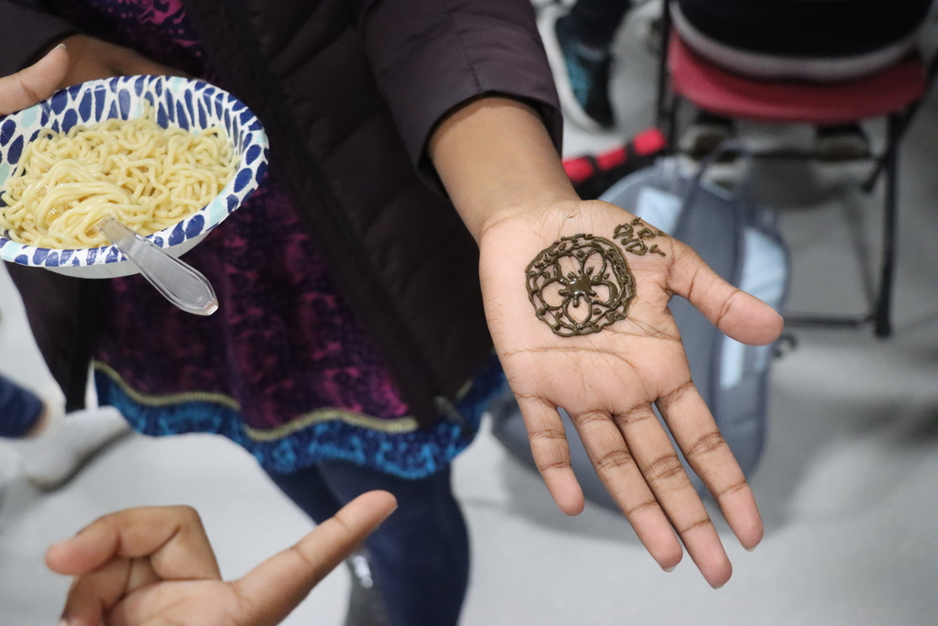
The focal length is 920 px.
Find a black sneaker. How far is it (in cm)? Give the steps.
Pixel: (842, 143)
Edges: (814, 142), (868, 144)
Apparent size = sqrt((868 - 814)^2 + (144 - 142)^2) = 54 px
Physical size ≈ 8.4 cm
Depth = focal length * physical size / apparent size = 920 * 8.4 / 54 = 143.1 cm
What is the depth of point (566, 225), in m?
0.657
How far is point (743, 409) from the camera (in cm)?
105.5
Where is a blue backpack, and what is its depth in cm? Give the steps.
Pixel: (705, 346)
Edges: (616, 507), (734, 194)
Apparent size = sqrt((734 - 616)^2 + (507 - 194)^2) = 335 px
Physical size ≈ 39.9 cm
Depth = focal length * physical size / apparent size = 920 * 39.9 / 335 = 109.6 cm
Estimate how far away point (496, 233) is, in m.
0.646
